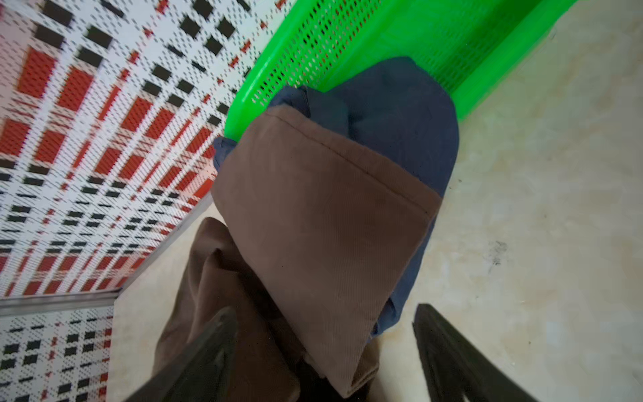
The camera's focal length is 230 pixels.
How far sideways must you move the gripper to be aligned with the green basket at [465, 39]?
A: 6.2 inches right
B: 6.2 inches left
A
Tell me whether the jaws would still fall short of the green basket at [465, 39] once pushed 6 inches along their axis.
A: Yes
B: No
A
